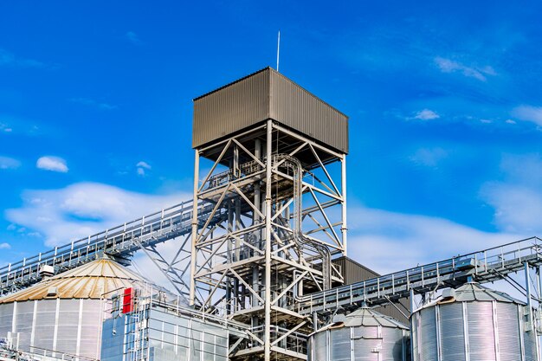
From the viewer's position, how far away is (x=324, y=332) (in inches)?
2778

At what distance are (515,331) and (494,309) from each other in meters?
1.88

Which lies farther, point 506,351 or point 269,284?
point 269,284

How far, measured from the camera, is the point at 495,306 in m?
63.1

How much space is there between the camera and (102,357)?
74312 mm

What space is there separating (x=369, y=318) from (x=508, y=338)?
1095 cm

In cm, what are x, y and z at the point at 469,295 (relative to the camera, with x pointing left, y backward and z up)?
(-1322, -6438, -766)

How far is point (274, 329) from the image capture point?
79.7 meters

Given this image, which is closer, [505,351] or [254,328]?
[505,351]

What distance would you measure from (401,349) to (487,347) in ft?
25.9

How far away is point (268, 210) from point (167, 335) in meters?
13.6

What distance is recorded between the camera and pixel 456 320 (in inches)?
2486

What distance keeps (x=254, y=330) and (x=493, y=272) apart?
2036cm

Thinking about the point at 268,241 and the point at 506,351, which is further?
the point at 268,241

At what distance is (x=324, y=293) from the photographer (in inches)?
3100

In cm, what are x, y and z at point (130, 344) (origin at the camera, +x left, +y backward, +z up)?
(1052, -7238, -1230)

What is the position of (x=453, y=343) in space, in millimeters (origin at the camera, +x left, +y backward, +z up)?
(-11800, -62656, -10539)

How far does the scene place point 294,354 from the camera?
7800cm

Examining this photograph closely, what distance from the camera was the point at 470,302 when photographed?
63375 millimetres

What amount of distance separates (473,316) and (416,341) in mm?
4528

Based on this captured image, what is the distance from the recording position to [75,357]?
79.6 meters
